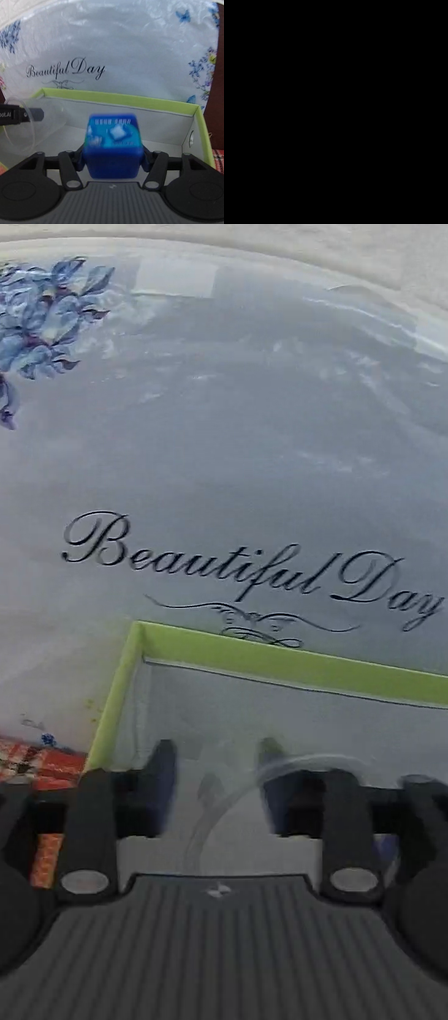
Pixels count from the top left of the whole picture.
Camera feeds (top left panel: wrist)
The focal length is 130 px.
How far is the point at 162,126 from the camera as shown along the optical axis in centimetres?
19.3

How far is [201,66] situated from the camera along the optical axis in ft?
0.455

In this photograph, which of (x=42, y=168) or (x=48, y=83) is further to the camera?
(x=48, y=83)

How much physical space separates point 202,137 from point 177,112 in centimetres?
6.0

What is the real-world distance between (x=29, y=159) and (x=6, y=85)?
0.306m

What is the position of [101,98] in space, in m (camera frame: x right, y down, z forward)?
(-0.015, -0.020, 0.201)

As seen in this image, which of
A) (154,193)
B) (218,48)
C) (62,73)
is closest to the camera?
(154,193)

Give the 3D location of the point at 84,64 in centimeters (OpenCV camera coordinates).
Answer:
(-4.0, -7.0, 18.4)

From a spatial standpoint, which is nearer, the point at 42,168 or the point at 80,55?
the point at 42,168

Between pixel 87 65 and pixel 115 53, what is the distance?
0.045 metres

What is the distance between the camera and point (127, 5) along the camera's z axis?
12.4 centimetres

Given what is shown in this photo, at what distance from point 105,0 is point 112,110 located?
159mm

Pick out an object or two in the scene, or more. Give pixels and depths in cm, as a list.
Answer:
- green box (200,126): 13.4 cm
- blue container (112,145): 9.9 cm

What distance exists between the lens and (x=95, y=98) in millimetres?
205

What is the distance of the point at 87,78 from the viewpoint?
19.6cm

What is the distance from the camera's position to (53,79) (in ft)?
0.707

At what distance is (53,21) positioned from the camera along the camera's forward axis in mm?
155

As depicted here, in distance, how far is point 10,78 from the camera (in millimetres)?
247
